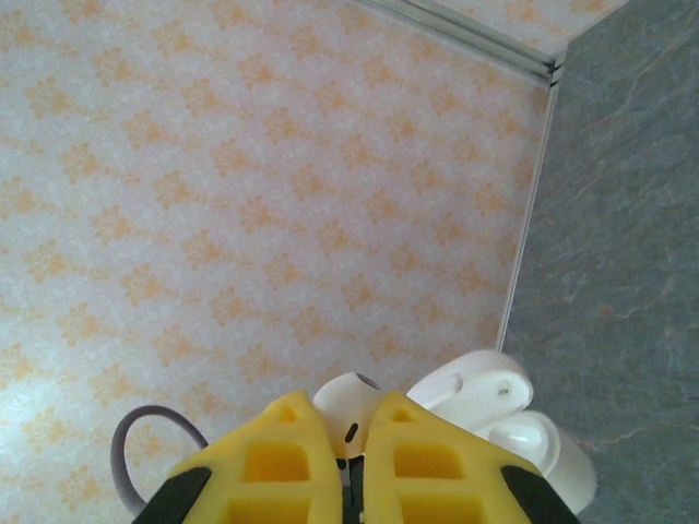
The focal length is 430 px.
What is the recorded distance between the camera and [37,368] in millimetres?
568

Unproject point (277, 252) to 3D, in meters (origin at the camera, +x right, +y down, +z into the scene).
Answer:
(-0.116, -0.009, 0.652)

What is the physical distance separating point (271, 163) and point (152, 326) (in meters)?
0.295

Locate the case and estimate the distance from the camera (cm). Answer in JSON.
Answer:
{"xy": [513, 431], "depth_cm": 12.0}

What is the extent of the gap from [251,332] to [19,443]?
1.079 feet

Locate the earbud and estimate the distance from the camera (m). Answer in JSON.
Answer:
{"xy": [352, 405], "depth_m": 0.084}

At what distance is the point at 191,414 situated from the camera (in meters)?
0.613

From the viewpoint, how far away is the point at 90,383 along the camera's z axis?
0.582 metres

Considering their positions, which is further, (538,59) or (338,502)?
(538,59)

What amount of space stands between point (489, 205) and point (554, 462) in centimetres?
68.1

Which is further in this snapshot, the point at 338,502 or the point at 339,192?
the point at 339,192

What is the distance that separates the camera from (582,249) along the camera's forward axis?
0.542 metres

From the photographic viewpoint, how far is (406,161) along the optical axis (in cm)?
71.1

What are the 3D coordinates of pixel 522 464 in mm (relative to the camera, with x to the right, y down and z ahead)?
(25, 31, 64)

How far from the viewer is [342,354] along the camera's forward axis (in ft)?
2.207

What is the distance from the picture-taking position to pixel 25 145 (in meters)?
0.572

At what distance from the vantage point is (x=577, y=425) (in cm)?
47.7

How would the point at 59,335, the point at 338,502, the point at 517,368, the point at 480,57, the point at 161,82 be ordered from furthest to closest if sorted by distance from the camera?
the point at 480,57, the point at 161,82, the point at 59,335, the point at 517,368, the point at 338,502

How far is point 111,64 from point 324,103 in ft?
1.013
